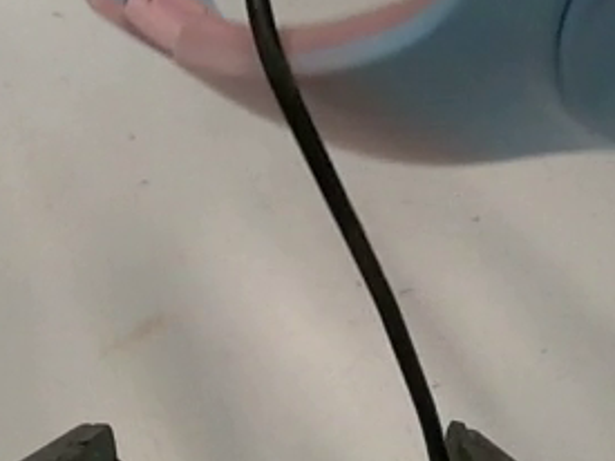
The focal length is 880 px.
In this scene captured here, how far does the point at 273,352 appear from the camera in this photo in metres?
0.332

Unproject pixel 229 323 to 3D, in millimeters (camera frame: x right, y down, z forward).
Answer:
(-31, 37, 346)

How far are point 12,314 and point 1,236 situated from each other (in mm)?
51

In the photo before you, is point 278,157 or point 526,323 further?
point 278,157

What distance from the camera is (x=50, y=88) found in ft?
1.579

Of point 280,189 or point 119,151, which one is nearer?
point 280,189

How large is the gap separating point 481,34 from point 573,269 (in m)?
0.259

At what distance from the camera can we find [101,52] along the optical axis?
1.620ft

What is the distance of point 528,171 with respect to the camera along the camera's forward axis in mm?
369

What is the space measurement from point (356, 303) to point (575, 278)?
0.083 meters

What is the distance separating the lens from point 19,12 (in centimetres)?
54.1

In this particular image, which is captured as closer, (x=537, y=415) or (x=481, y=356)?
(x=537, y=415)

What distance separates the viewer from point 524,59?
0.089 meters

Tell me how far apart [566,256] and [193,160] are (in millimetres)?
178

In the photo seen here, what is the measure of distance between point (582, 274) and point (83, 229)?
0.217 metres

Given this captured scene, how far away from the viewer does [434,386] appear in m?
0.308

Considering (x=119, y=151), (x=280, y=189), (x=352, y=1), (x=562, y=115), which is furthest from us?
(x=352, y=1)

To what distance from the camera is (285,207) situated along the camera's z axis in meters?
0.384

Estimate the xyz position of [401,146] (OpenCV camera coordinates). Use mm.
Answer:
(12, -10, 114)

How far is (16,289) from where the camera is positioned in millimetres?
384

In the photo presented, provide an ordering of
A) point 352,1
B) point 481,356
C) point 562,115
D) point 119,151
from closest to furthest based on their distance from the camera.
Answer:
point 562,115 < point 481,356 < point 119,151 < point 352,1

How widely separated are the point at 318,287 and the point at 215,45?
23.7 centimetres

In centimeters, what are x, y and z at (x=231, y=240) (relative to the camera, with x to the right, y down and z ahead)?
(-3.2, 0.5, 37.7)
